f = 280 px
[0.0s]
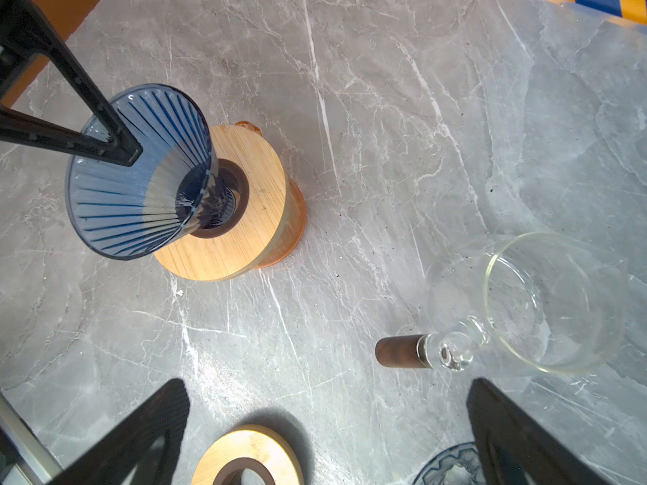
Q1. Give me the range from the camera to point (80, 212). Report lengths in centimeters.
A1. 16.5 cm

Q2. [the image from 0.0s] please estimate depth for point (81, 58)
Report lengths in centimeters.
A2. 41.7 cm

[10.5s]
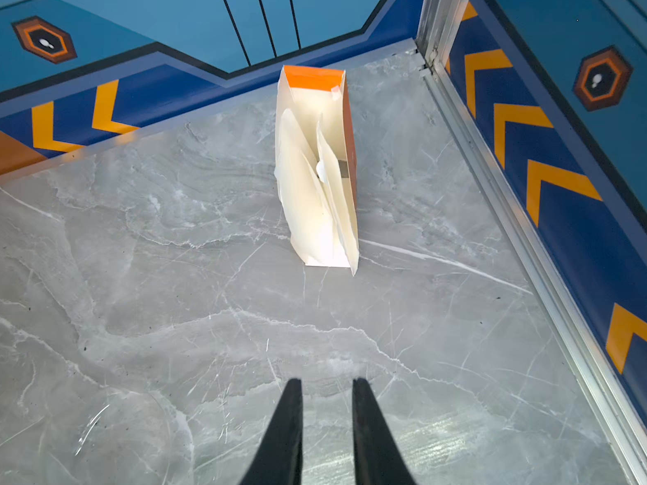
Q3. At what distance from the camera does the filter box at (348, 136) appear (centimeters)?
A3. 23.1 cm

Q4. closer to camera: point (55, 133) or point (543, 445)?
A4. Point (543, 445)

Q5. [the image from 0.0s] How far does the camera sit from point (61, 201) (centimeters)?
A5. 36.9 cm

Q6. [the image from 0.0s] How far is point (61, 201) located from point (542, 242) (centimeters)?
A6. 56.6 cm

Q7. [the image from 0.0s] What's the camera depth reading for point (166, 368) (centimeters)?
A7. 30.1 cm

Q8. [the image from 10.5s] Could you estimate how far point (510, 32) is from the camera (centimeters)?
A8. 29.3 cm

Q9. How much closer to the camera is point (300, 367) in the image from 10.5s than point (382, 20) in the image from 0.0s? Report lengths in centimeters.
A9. 6.0 cm

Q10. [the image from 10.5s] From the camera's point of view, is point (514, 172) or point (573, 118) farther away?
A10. Point (514, 172)

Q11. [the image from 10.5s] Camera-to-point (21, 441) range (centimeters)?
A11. 29.5 cm

